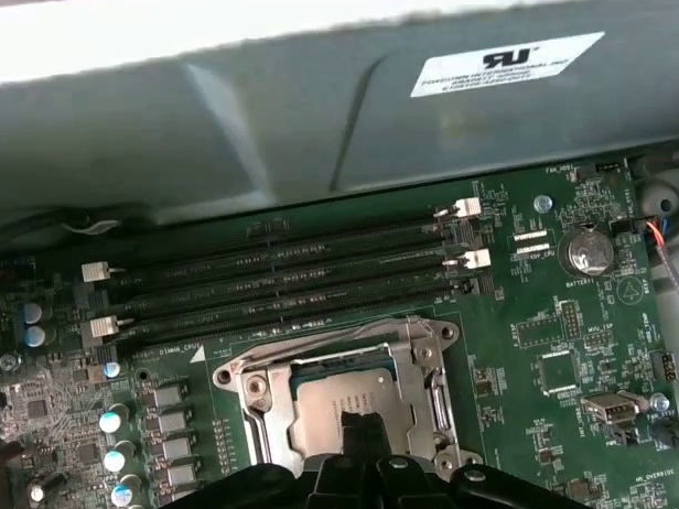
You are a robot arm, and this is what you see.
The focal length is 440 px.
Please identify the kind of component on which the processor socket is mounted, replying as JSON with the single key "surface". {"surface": "circuit board"}
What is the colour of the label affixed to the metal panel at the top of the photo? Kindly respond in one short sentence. The label is white with black print.
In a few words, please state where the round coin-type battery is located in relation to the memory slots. To the right of the memory slots
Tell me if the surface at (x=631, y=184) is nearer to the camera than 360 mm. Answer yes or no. yes
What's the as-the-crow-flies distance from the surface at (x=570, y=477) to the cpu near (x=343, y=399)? 106 mm
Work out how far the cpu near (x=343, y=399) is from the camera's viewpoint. 172 mm
